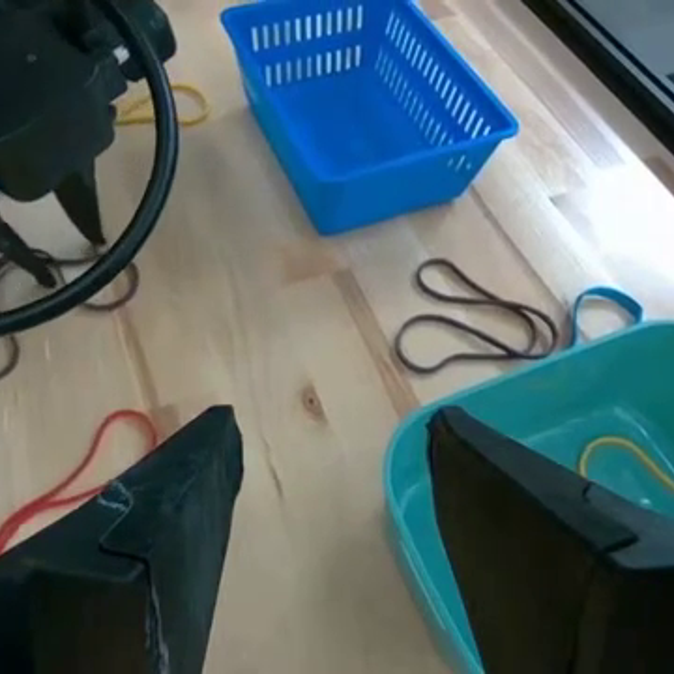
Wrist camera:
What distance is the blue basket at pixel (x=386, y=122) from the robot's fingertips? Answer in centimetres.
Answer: roughly 32.0 cm
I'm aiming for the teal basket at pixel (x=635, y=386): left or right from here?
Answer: Right!
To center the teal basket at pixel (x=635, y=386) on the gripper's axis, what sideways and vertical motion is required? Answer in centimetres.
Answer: It's 14.2 cm right and 5.8 cm down in the gripper's frame.
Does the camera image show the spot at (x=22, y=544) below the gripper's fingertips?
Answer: Yes.
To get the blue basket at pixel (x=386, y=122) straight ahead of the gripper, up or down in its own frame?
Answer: Go up.
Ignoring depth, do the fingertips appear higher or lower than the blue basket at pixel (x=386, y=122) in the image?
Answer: In the image, the fingertips appear lower than the blue basket at pixel (x=386, y=122).
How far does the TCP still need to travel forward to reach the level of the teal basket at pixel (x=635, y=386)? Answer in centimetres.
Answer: 14.3 cm from the fingertips.
